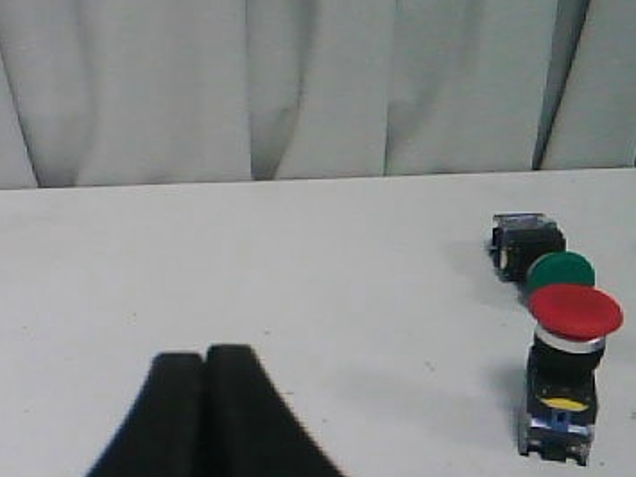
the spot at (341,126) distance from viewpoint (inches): 26.5
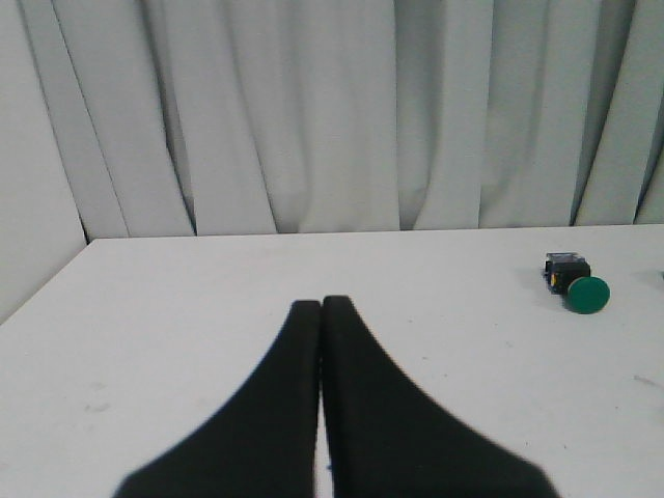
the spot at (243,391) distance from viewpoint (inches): 3.1
